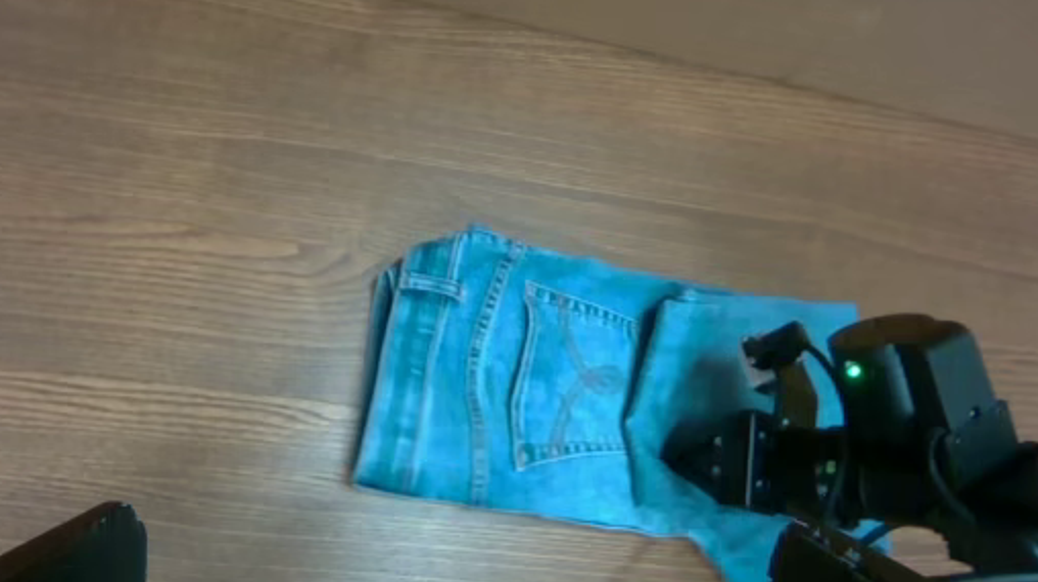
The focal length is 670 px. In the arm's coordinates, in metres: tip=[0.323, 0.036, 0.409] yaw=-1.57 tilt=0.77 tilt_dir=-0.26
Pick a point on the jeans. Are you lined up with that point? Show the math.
Jeans: pixel (509, 386)
Where the gripper would land, going straight down: (322, 504)
Gap right in the image ~ 0.138 m
Gap up in the image ~ 0.091 m
Image right, in the arm's axes = (cos(yaw), sin(yaw)) = (cos(-1.57), sin(-1.57)) = (0.001, -1.000)
Image up, in the arm's axes = (-sin(yaw), cos(yaw)) = (1.000, 0.001)
Move = gap right * image right + gap up * image up = 0.138 * (0.001, -1.000) + 0.091 * (1.000, 0.001) = (0.091, -0.138) m
New position = tip + move = (0.323, 0.036) + (0.091, -0.138) = (0.414, -0.102) m
Distance to move = sqrt(0.091**2 + (-0.138)**2) = 0.165 m
Lined up (within 0.02 m)? 0.165 >= 0.02, so no
